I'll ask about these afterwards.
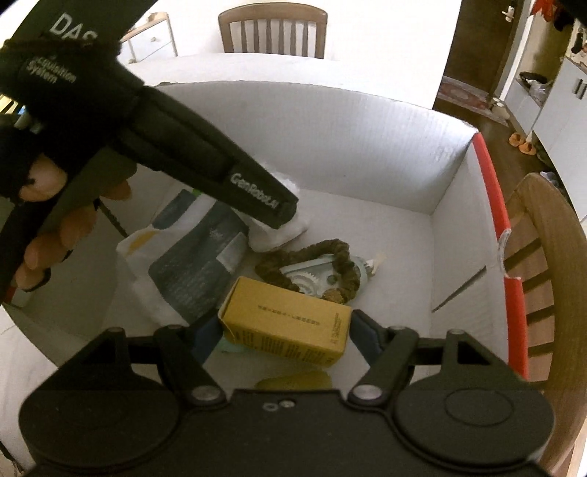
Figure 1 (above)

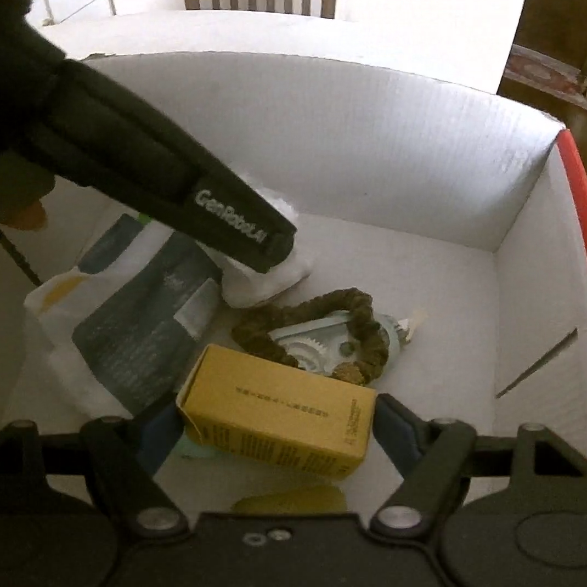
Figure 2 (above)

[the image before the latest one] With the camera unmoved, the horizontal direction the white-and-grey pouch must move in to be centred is right.
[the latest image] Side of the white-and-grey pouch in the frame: left.
